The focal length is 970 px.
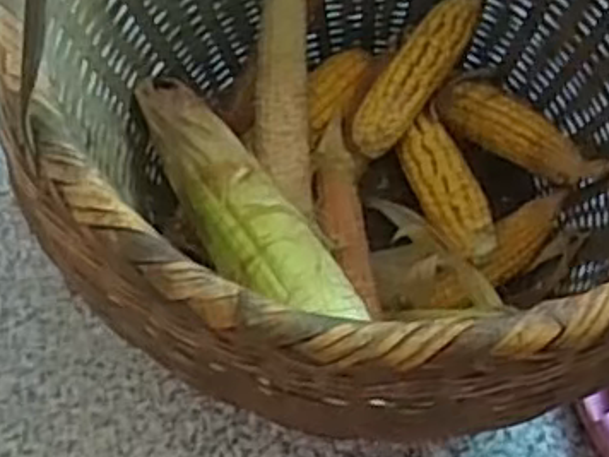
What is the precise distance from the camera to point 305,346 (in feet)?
1.25

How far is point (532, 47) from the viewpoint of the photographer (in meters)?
0.71

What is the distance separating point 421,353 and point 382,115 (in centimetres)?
32.3

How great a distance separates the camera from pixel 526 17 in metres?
0.70

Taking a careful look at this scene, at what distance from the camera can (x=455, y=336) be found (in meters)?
0.38

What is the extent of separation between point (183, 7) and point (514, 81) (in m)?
0.25

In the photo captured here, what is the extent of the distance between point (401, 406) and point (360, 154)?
0.31m

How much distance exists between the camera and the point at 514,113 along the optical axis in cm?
69.0

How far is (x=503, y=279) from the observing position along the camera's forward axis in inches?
26.61

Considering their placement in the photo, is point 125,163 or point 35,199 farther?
point 125,163

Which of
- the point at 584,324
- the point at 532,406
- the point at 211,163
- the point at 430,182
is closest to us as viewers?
the point at 584,324

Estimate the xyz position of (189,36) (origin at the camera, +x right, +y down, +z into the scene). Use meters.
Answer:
(-0.083, -0.137, 0.695)

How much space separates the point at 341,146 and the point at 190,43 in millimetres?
131

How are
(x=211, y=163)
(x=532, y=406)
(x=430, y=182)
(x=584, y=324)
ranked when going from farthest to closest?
(x=430, y=182)
(x=211, y=163)
(x=532, y=406)
(x=584, y=324)

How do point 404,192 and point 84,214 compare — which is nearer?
point 84,214

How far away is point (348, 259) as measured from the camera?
63.0 cm

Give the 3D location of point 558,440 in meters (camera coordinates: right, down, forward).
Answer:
(0.176, 0.146, 0.674)

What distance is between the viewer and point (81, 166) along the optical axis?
16.19 inches

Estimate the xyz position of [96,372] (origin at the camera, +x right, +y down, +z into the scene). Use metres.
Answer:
(-0.144, 0.099, 0.698)

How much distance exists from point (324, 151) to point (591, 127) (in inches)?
7.59

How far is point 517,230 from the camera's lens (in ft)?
2.25

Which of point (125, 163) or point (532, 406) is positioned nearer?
point (532, 406)

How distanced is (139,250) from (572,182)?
14.93 inches
